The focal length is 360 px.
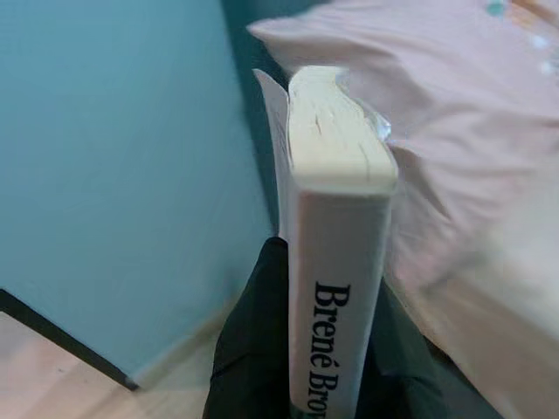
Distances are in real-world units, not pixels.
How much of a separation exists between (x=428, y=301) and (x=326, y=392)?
0.482 metres

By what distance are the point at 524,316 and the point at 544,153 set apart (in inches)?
8.56

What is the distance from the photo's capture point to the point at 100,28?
385mm

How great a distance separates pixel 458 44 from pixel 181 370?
0.852m

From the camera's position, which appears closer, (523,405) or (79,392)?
(523,405)

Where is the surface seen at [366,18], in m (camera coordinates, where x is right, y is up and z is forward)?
(0.095, 0.215, 0.402)

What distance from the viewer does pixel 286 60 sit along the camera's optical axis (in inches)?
16.49

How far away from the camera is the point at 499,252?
44.0 centimetres

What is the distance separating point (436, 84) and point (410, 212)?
14.8 centimetres

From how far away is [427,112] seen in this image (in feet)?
1.255

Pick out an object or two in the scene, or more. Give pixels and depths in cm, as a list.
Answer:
- white paperback book [337, 253]: 5.7 cm

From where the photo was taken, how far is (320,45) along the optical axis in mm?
394

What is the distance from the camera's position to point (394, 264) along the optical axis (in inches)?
18.73

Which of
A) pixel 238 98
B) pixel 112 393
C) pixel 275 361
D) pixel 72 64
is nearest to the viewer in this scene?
pixel 275 361

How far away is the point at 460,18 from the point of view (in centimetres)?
42.3

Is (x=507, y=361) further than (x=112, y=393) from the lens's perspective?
No

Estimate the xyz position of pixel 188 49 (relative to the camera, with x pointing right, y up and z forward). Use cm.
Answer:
(-12.1, 20.5, 45.9)

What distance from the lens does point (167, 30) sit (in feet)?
1.409
